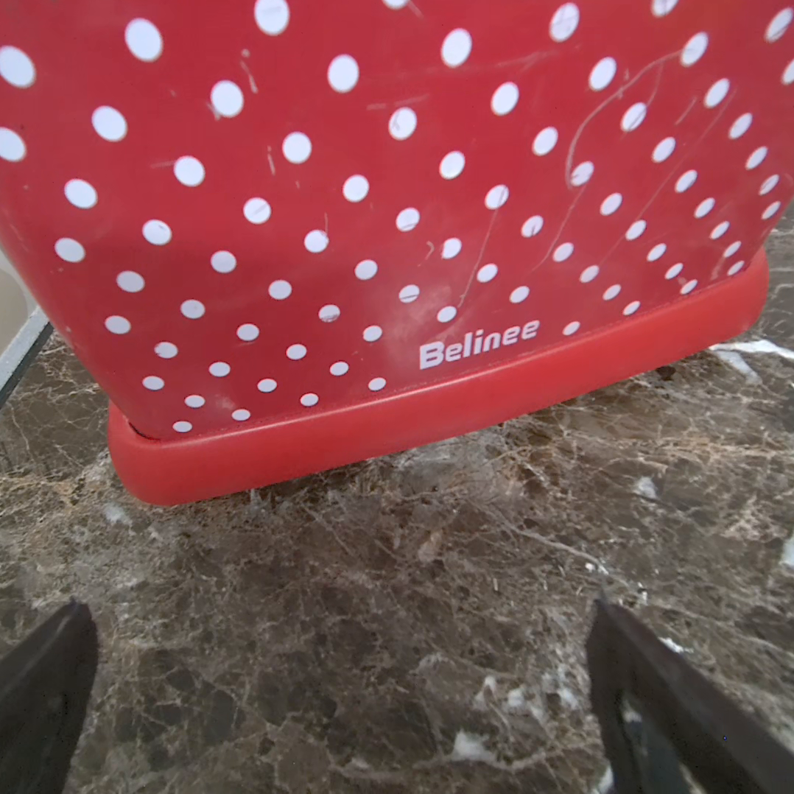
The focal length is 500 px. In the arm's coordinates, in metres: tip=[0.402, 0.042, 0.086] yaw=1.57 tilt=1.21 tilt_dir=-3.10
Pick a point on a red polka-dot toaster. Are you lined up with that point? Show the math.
Red polka-dot toaster: pixel (384, 175)
Going straight down, the gripper lands at: (371, 708)
Error right in the image ≈ 0.015 m
Error up in the image ≈ 0.081 m
Image right, in the arm's axes = (cos(yaw), sin(yaw)) = (cos(1.57), sin(1.57)) = (0.001, 1.000)
Image up, in the arm's axes = (-sin(yaw), cos(yaw)) = (-1.000, 0.001)
Move = error right × image right + error up × image up = 0.015 × (0.001, 1.000) + 0.081 × (-1.000, 0.001) = (-0.081, 0.015) m
Goal = tip + move = (0.402, 0.042) + (-0.081, 0.015) = (0.321, 0.057) m
Length of the move = √((-0.081)² + 0.015²) = 0.082 m
Lined up (within 0.02 m)? 0.082 ≥ 0.02, so no
